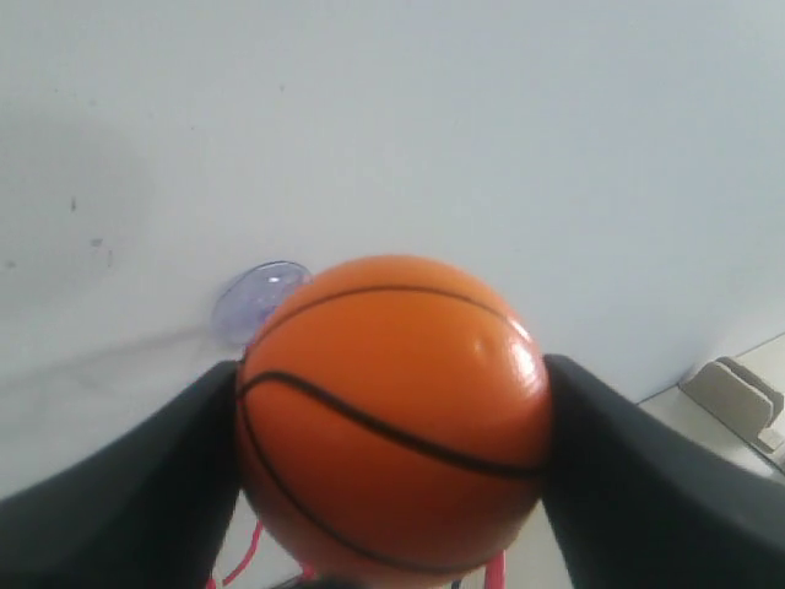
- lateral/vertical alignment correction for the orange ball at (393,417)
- left by 1 mm / up by 16 mm
